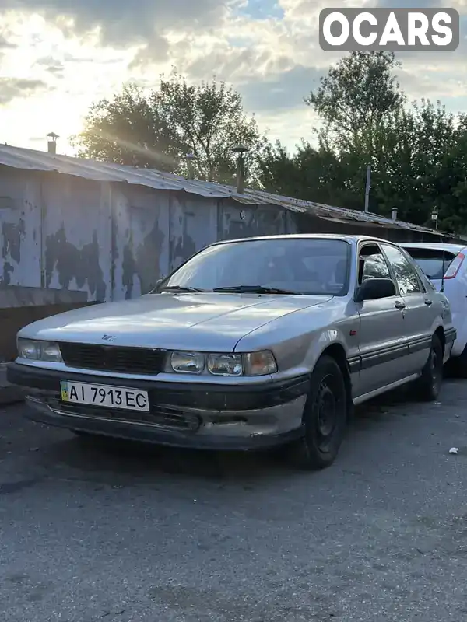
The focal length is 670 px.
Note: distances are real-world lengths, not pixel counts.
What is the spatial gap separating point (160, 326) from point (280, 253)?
1.57 metres

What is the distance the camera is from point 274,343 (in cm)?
366

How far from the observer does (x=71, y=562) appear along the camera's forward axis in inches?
112

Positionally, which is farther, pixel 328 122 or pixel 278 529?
pixel 328 122

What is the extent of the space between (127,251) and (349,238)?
688 centimetres

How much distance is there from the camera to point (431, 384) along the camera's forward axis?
6.34 m

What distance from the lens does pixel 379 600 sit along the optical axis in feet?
8.39

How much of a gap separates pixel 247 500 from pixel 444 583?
3.98ft

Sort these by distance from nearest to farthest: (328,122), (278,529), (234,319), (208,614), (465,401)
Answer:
(208,614), (278,529), (234,319), (465,401), (328,122)

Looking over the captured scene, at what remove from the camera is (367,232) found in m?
20.6

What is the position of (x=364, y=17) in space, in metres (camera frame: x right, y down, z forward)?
(3.18, -7.11, 16.23)

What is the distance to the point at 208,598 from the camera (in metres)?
2.55

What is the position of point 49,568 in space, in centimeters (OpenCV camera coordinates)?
(-76, 107, 278)

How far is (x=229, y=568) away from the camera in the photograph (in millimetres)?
2811

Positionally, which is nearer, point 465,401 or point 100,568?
point 100,568

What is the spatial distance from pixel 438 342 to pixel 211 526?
401cm

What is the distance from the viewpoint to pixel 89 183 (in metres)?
10.9

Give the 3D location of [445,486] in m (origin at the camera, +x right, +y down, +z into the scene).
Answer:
(1.25, 1.04, 3.96)

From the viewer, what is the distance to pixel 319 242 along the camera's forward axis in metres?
5.21

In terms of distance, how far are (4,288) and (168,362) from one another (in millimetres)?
3493

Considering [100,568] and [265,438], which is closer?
[100,568]

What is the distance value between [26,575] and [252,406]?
137 cm

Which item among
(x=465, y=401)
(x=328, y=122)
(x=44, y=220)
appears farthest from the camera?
(x=328, y=122)
